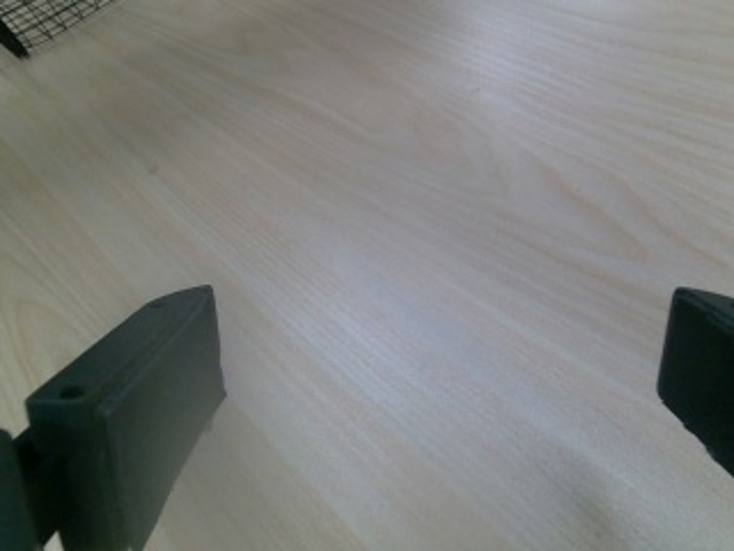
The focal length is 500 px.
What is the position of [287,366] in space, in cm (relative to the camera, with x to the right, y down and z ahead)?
(-2.7, 3.1, 17.5)

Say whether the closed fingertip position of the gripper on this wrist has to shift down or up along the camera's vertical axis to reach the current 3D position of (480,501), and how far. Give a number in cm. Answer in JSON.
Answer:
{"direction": "down", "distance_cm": 5.7}

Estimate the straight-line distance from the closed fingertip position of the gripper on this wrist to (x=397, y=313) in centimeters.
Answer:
6.6

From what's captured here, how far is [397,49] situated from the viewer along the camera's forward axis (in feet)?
0.86

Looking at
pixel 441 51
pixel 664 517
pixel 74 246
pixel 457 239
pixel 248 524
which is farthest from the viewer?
pixel 441 51

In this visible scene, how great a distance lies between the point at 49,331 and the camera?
0.21 m

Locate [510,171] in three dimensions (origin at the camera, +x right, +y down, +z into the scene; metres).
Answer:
(0.059, -0.043, 0.202)

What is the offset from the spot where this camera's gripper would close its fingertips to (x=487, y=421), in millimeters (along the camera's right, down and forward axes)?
(22, 38, 39)

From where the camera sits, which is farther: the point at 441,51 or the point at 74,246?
the point at 441,51

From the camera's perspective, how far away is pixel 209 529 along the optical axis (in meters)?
0.15

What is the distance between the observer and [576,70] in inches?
8.88

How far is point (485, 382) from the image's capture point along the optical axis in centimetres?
15.7

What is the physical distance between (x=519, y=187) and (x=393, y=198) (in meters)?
0.05

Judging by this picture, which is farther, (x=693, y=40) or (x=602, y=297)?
(x=693, y=40)

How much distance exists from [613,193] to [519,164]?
0.127 ft

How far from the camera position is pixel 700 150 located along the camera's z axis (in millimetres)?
187

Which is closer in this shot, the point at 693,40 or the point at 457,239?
the point at 457,239

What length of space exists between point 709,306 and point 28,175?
0.31 meters

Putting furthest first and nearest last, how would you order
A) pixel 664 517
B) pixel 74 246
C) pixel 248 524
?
pixel 74 246, pixel 248 524, pixel 664 517

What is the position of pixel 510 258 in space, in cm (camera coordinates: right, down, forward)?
(5.2, -0.6, 17.9)

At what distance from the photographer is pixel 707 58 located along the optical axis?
0.696 ft

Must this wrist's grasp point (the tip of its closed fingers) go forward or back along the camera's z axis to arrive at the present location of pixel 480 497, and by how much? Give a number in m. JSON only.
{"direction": "forward", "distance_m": 0.028}

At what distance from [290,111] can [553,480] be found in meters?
0.20

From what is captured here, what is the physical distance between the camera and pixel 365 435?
156 millimetres

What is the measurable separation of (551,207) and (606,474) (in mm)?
97

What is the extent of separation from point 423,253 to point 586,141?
0.09 m

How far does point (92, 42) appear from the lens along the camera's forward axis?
33.4 cm
